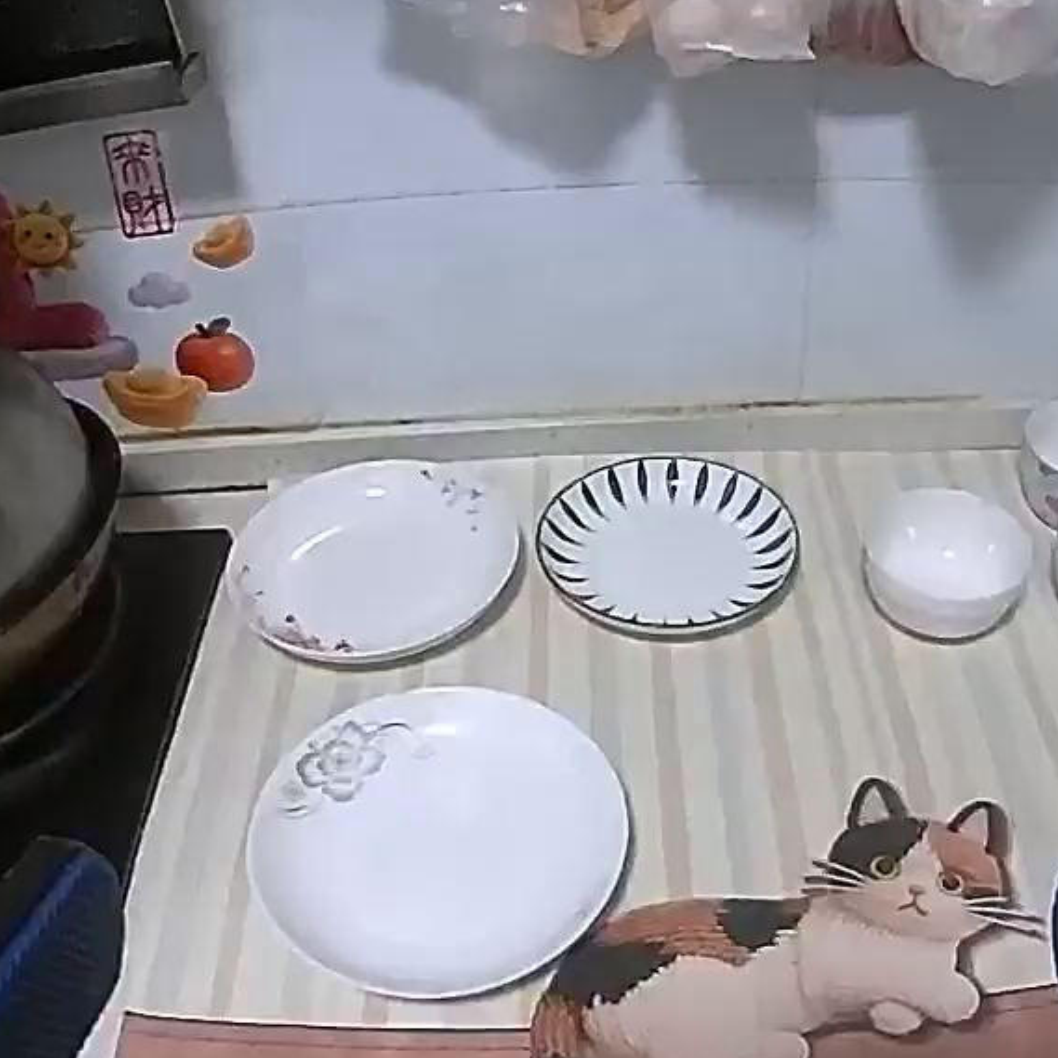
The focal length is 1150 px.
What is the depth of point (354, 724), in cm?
69.1
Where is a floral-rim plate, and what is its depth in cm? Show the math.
Pixel: (376, 558)
Endpoints: (236, 576), (519, 550)
Size in pixels = √((519 - 236)² + (576 - 550)²) = 284 px
Physical size ≈ 20.8 cm
Distance from the camera = focal length × physical size / size in pixels = 1150 × 20.8 / 284 = 84.2 cm
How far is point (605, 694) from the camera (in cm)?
72.5
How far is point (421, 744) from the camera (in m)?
0.695
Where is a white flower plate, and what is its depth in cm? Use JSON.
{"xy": [441, 815], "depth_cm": 65.2}
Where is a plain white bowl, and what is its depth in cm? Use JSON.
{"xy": [943, 558], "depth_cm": 78.7}
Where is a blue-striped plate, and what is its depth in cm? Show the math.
Pixel: (664, 545)
Endpoints: (536, 549), (798, 549)
Size in pixels = 798 - 536 = 262 px
Physical size ≈ 19.0 cm
Distance from the camera = focal length × physical size / size in pixels = 1150 × 19.0 / 262 = 83.4 cm
